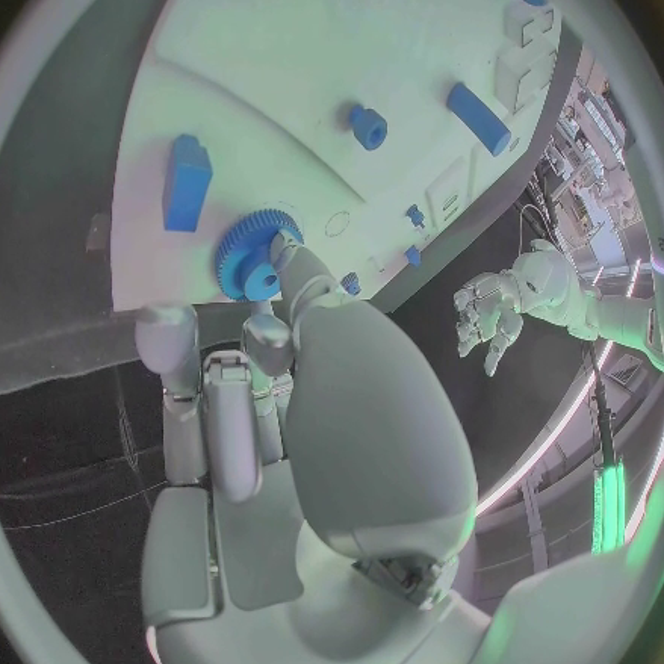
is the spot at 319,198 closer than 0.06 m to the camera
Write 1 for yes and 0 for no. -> 0
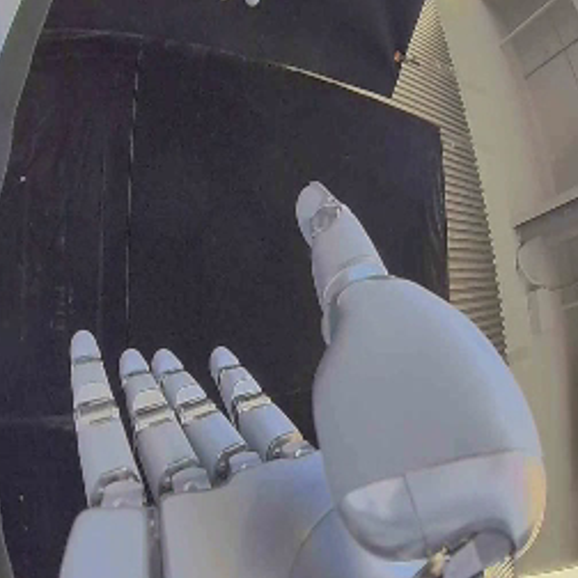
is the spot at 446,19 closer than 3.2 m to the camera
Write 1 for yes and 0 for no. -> 1
